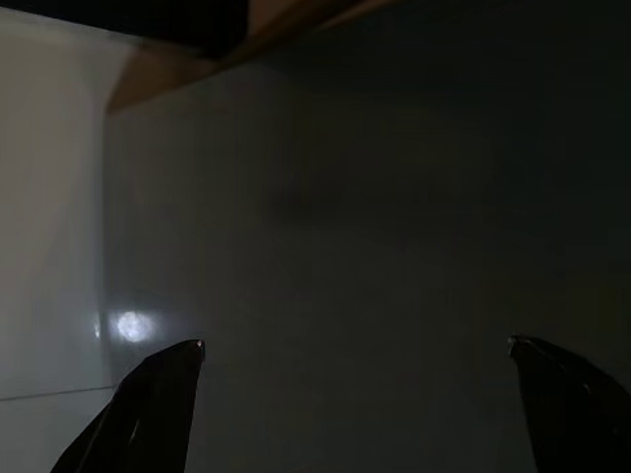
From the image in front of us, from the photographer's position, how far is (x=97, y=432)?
0.08 m

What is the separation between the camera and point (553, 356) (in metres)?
0.10

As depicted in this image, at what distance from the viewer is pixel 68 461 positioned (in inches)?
2.93

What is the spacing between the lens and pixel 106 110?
756mm

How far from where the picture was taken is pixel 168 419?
8.9cm

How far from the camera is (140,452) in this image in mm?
77
